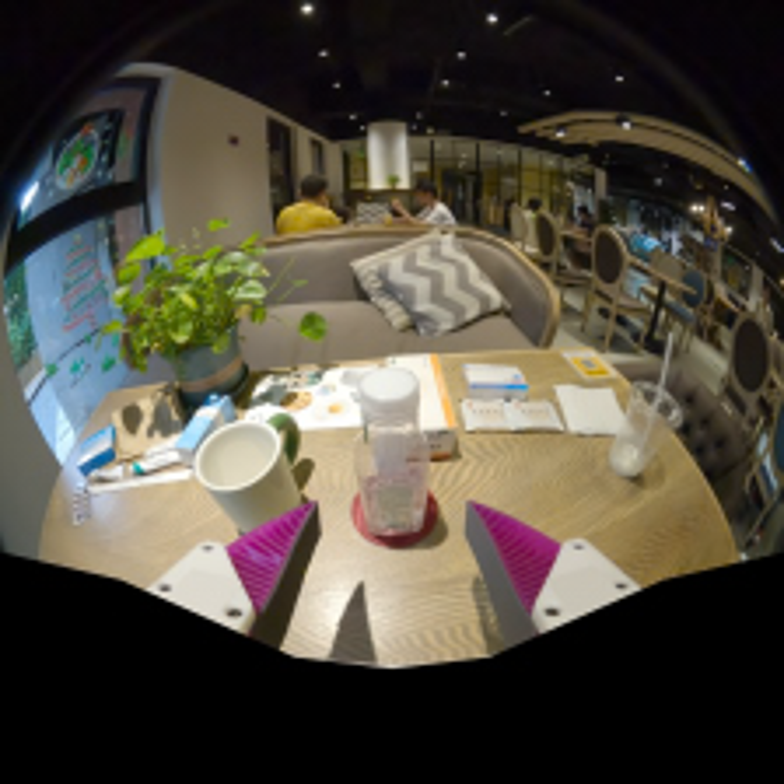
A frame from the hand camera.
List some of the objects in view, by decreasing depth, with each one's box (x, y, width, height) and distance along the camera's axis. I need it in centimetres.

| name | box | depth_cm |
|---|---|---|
| wooden chair | [511, 203, 31, 59] | 311.6 |
| wooden chair | [536, 210, 56, 88] | 221.2 |
| wooden chair | [581, 224, 70, 126] | 166.9 |
| gray sofa | [242, 228, 318, 140] | 126.4 |
| gray chevron pillow | [378, 242, 126, 94] | 109.7 |
| blue and white box | [462, 364, 66, 35] | 44.1 |
| white paper napkin | [556, 385, 67, 49] | 40.7 |
| blue and white box | [175, 396, 63, 70] | 37.1 |
| green potted plant | [102, 228, 224, 178] | 32.7 |
| red round coaster | [350, 494, 88, 56] | 29.4 |
| white mug | [192, 413, 112, 119] | 27.8 |
| clear plastic cup | [609, 382, 73, 94] | 25.8 |
| clear plastic bottle | [354, 368, 76, 168] | 20.8 |

